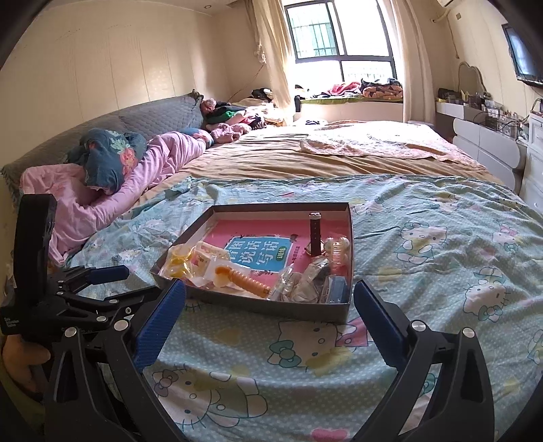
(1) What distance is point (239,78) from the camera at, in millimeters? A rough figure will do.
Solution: 2514 millimeters
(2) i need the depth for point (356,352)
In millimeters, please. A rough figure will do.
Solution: 174 millimeters
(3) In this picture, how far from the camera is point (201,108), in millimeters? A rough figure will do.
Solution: 2022 millimeters
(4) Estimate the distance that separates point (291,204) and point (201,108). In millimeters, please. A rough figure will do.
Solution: 2207 millimeters
